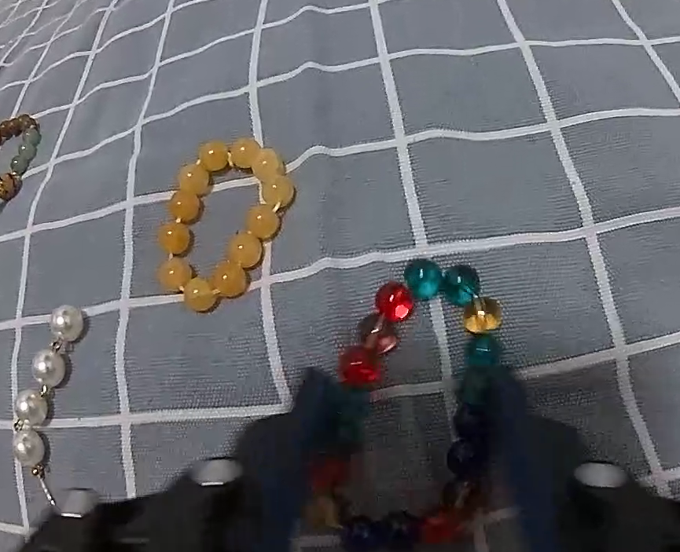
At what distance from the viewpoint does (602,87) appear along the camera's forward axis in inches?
5.30

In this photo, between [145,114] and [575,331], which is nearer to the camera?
[575,331]

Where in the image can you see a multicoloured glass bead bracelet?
(421, 294)

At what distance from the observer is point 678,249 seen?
0.366 feet

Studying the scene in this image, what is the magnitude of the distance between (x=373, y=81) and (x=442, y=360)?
95 millimetres

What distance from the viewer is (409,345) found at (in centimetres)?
12.0

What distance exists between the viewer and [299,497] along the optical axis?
8.0 cm

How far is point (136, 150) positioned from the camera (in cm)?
16.7

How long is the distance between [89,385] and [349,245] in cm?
9.2

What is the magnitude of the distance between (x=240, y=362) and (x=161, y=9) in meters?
0.188

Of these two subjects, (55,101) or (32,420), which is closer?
(32,420)

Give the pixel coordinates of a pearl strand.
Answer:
[44, 389]

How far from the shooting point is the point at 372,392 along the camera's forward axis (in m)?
0.118

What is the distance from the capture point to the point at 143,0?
0.718ft

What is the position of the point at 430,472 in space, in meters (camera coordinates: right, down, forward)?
(0.020, 0.047, 0.108)

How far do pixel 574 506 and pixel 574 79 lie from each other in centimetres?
13.3

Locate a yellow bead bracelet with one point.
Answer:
[225,225]

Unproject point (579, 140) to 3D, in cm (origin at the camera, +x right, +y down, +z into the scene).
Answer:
(7.2, -4.2, 13.0)

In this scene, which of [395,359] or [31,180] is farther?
[31,180]

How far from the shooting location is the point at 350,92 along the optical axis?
15.3cm
